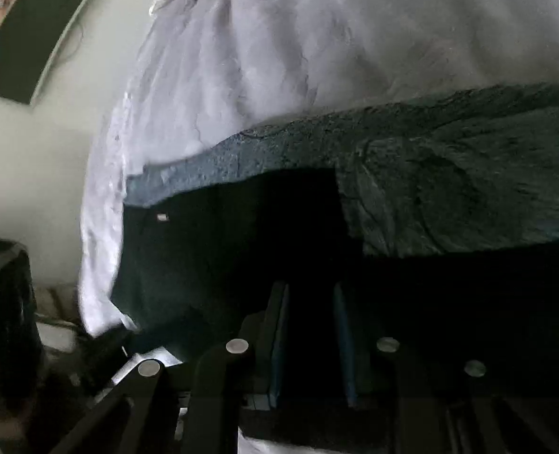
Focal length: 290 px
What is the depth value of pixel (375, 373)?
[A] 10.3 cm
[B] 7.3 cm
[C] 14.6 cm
B

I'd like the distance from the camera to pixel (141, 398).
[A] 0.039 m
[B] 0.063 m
B

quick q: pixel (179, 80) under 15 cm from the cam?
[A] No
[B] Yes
A

